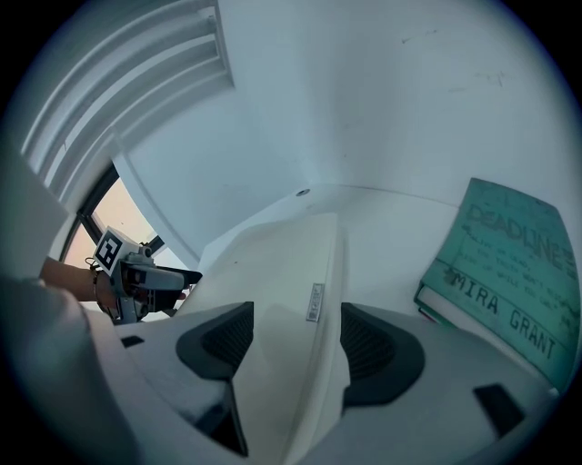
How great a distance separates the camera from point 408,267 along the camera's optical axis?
0.510ft

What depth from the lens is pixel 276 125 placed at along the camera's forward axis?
0.592 meters

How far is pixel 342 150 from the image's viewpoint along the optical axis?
376 millimetres

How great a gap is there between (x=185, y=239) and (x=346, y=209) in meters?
1.192

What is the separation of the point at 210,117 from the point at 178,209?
0.715m

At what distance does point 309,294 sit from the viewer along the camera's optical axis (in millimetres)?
114

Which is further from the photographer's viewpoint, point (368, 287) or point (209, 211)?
point (209, 211)

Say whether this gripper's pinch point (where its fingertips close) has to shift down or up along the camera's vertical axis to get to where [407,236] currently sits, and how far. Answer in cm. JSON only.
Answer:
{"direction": "up", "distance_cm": 5.0}

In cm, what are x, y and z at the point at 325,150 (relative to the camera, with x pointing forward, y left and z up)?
(44.1, -11.9, 30.3)

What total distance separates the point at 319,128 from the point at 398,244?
1.414 feet

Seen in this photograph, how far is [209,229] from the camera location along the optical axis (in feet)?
3.315

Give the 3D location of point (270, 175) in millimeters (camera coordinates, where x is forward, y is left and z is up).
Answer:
(1029, 169, 466)

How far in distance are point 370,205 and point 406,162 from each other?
132 millimetres

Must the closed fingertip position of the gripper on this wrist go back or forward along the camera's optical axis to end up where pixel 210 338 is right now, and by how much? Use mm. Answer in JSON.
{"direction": "back", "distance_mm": 59}

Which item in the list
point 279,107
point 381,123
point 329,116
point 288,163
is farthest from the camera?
point 288,163

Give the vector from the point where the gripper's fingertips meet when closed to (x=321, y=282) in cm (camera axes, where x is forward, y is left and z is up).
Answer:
(1.1, -3.3, 1.0)

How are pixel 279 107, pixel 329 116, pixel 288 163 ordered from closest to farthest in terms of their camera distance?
pixel 329 116, pixel 279 107, pixel 288 163

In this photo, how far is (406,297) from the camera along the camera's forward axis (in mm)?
129

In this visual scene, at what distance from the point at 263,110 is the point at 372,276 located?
0.888m

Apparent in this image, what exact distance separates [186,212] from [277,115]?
35.80 inches

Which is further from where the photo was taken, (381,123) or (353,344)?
(381,123)

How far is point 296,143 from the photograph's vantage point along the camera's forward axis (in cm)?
56.4

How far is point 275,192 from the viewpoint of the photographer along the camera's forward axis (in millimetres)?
1093

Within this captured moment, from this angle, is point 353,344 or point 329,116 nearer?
point 353,344

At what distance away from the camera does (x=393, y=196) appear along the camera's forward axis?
29.3 cm

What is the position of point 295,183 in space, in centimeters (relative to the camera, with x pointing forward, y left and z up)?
(85.3, -2.0, 33.3)

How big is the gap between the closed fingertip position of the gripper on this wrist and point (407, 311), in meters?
0.145
